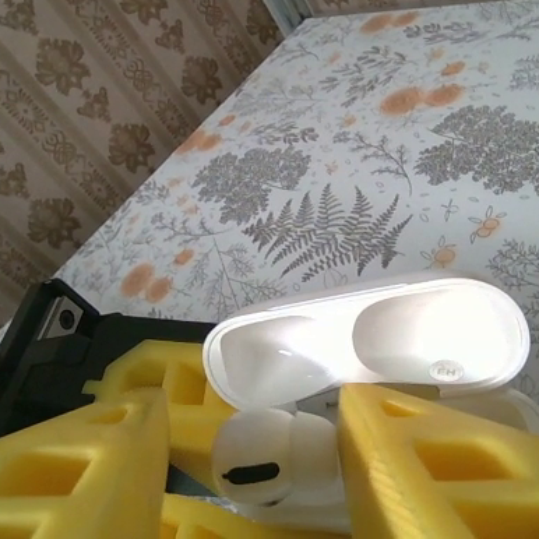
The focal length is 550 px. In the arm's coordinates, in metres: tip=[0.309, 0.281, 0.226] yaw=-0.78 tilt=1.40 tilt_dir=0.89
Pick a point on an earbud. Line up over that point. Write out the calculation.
Earbud: pixel (274, 455)
Where the gripper would land: (261, 417)
Error right in the picture ≈ 0.001 m
Error up in the picture ≈ -0.006 m
Picture right, in the arm's axes = (cos(yaw), sin(yaw)) = (cos(-0.78), sin(-0.78)) = (0.711, -0.703)
Picture up, in the arm's axes = (-sin(yaw), cos(yaw)) = (0.703, 0.711)
Move = error right × picture right + error up × picture up = 0.001 × (0.711, -0.703) + (-0.006) × (0.703, 0.711) = (-0.004, -0.005) m
Target = tip + move = (0.309, 0.281) + (-0.004, -0.005) = (0.305, 0.276) m
Length of the move = √((-0.004)² + (-0.005)²) = 0.006 m
Already lined up (within 0.02 m)? 0.006 < 0.02, so yes
